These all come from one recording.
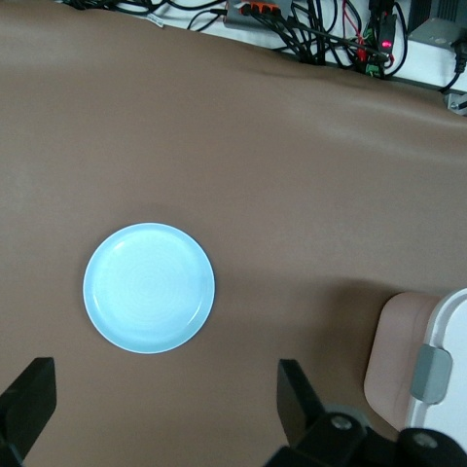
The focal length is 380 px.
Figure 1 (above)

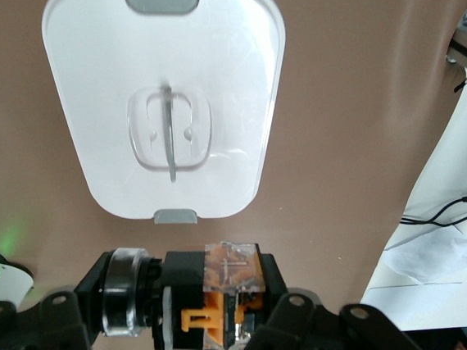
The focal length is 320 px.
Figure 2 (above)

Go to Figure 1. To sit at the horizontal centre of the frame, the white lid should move left.
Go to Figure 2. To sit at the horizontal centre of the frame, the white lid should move right.
